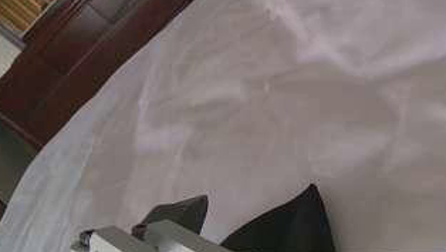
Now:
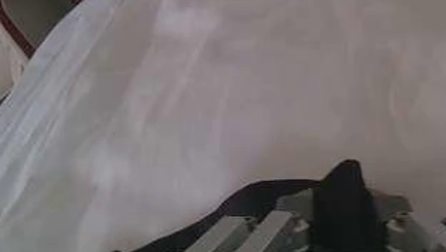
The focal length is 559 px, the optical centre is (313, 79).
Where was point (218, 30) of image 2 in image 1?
[192, 138]
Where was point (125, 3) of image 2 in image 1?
[103, 132]
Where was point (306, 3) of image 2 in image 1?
[254, 108]
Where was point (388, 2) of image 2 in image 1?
[306, 99]
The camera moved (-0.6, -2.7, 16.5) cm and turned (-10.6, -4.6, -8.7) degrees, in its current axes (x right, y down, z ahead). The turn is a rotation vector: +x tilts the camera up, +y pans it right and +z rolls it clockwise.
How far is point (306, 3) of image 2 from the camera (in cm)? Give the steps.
In image 1: (254, 108)
Lens distortion: small
Corrected for the turn = (254, 108) rotated by (10.6, 4.6, 8.7) degrees = (303, -1)
Parallax in y = -1 − 3 = -4 px, too small to triangulate
Depth by eye ≈ 38.3 cm
